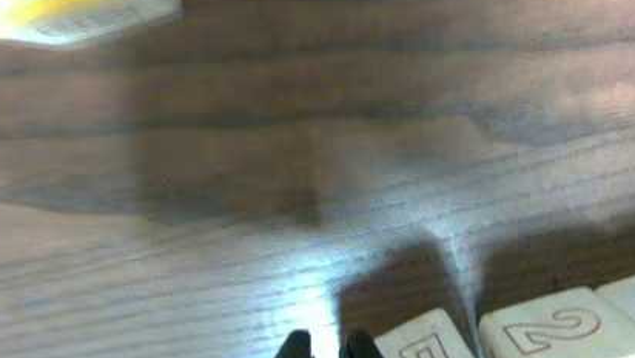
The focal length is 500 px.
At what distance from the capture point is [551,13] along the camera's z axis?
112mm

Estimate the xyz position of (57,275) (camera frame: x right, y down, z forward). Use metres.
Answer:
(-0.063, 0.023, 0.122)

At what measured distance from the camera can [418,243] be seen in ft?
0.400

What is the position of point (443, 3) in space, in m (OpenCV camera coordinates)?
(0.028, -0.039, 0.111)

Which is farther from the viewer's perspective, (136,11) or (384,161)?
(384,161)

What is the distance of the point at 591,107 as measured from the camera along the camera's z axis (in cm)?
11.6

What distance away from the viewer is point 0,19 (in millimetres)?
82

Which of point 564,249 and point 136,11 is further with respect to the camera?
point 564,249

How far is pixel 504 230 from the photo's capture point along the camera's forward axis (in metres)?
0.122

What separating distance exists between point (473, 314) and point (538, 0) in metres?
0.076

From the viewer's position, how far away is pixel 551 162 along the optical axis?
0.119m

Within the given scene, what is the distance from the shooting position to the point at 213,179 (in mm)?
118

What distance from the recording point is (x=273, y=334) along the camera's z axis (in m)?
0.126

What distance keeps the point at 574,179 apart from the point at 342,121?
2.28 inches

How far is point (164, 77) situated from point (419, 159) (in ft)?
0.202

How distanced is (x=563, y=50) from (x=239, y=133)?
0.077 meters

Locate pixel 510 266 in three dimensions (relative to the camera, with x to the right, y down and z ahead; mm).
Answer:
(48, 22, 124)

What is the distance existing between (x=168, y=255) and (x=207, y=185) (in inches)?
0.78

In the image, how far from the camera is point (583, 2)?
0.111m
